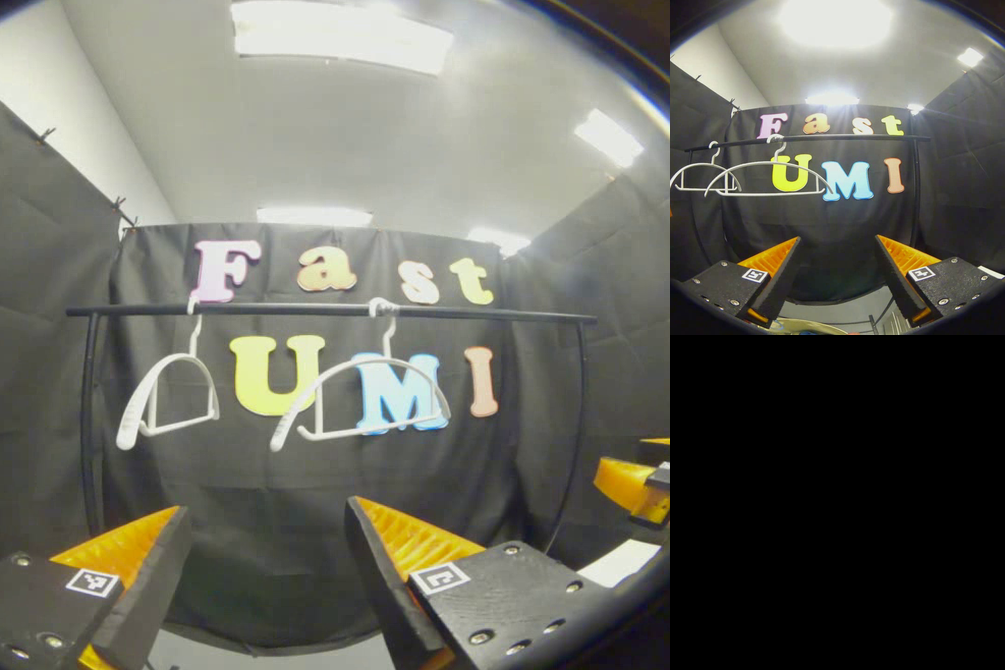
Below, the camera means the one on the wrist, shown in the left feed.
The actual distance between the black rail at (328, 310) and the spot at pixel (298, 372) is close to 63.7 cm.
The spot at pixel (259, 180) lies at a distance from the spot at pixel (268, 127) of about 64.6 cm.
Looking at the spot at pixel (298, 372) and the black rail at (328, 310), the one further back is the spot at pixel (298, 372).
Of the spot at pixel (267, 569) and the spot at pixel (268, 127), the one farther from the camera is the spot at pixel (268, 127).
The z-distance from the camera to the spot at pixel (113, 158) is 137.4 cm.
